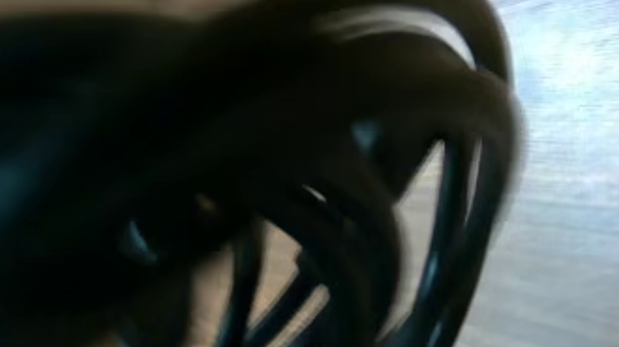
The vector from the surface at (509, 34) to the surface at (529, 329) has a length of sixteen centimetres.
The estimated depth of the surface at (509, 34) from the camera is thirty-six centimetres.
A straight line from the surface at (552, 143) to the surface at (494, 2) would be nine centimetres long.
